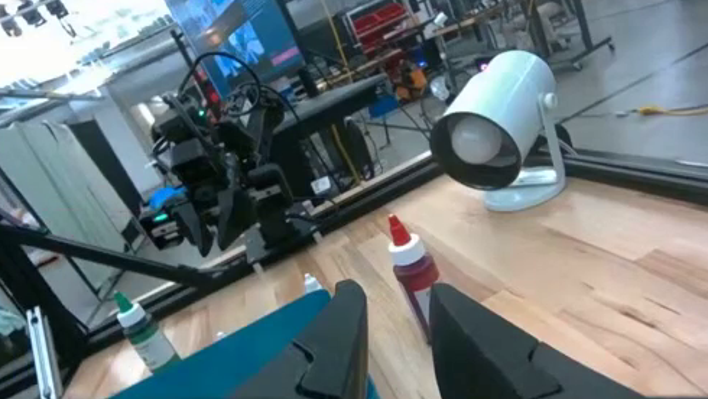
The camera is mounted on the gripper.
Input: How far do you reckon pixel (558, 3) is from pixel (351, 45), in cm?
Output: roughly 194.5 centimetres
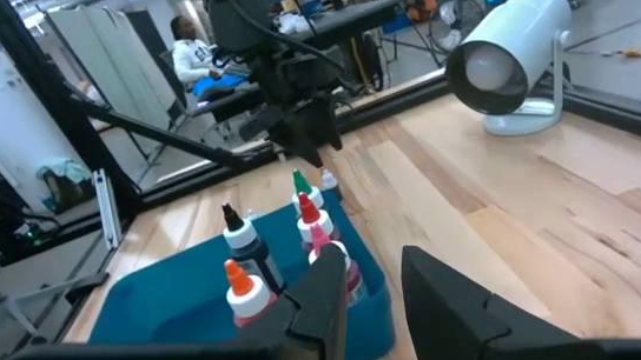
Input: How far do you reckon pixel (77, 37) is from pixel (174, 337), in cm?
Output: roughly 446.6 centimetres
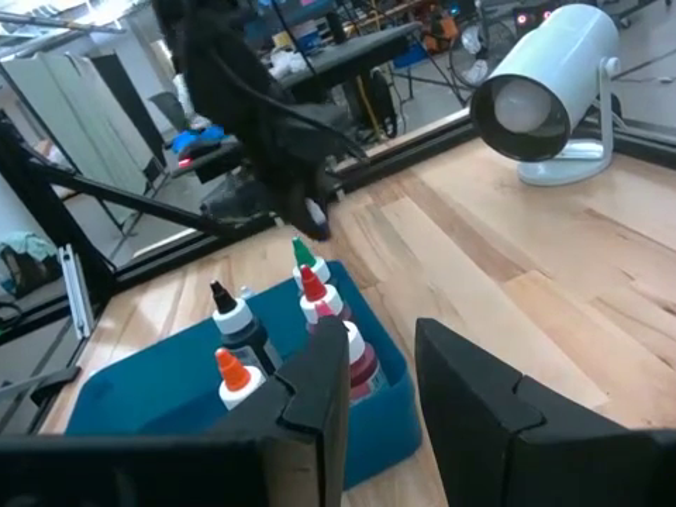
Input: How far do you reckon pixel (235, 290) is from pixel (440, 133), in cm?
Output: roughly 43.9 centimetres
